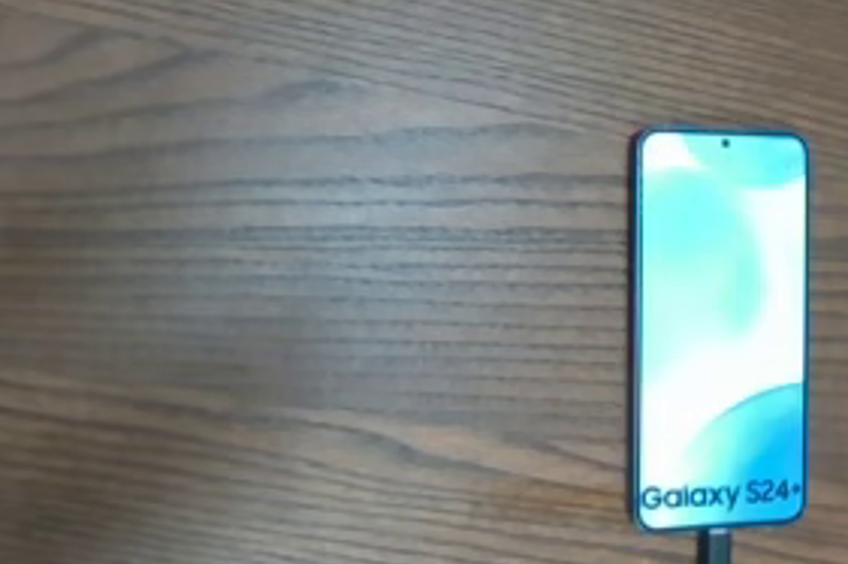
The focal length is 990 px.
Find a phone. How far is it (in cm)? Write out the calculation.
Pixel: (719, 182)
Endpoints: (719, 131), (719, 526)
Size in pixels = 526 - 131 = 395 px
Actual size ≈ 15.7 cm
Depth = focal length · actual size / size in pixels = 990 · 15.7 / 395 = 39.3 cm
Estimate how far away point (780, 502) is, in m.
0.395
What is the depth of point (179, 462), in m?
0.348
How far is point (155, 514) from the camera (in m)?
0.347
